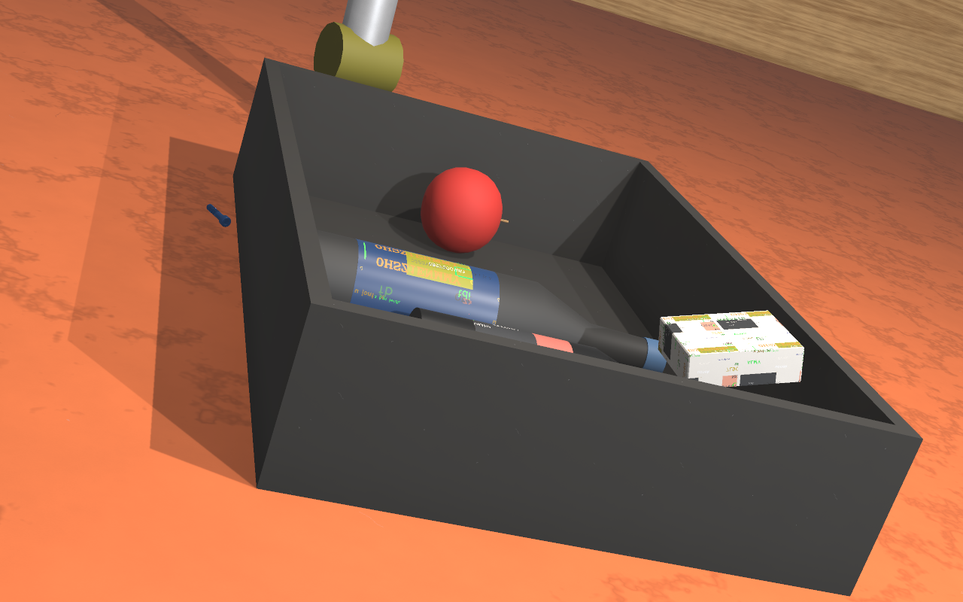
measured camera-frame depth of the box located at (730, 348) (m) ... 1.0
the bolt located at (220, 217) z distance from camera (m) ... 1.2
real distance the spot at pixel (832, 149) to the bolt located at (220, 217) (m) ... 1.8
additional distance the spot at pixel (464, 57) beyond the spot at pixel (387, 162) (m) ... 1.0
